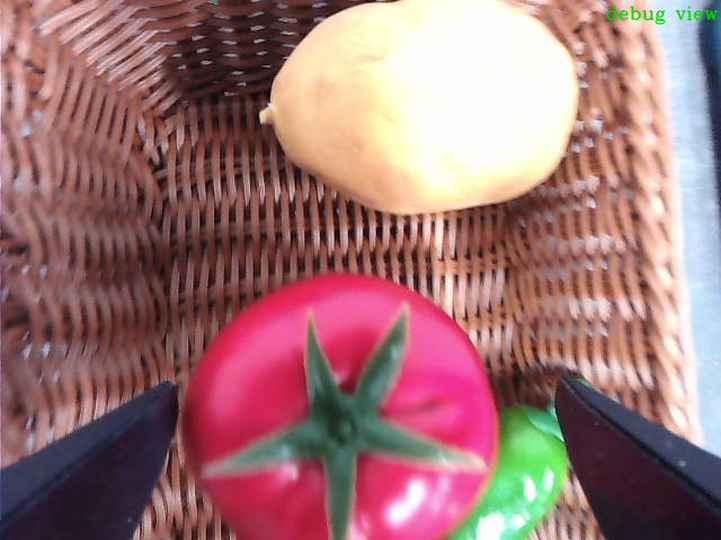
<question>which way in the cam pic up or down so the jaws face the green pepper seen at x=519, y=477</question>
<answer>Direction: down.</answer>
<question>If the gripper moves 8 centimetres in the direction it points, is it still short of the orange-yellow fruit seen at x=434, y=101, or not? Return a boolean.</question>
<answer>False</answer>
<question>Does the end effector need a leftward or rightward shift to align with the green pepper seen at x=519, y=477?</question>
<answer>Right!</answer>
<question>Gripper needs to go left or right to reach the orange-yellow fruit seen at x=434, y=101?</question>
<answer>Right, no doubt.</answer>
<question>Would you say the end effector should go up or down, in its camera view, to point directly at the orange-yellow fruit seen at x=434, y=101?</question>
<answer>Shift up, then it points at the orange-yellow fruit seen at x=434, y=101.</answer>
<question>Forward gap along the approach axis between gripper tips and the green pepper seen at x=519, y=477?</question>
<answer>Looks like 2.6 centimetres.</answer>
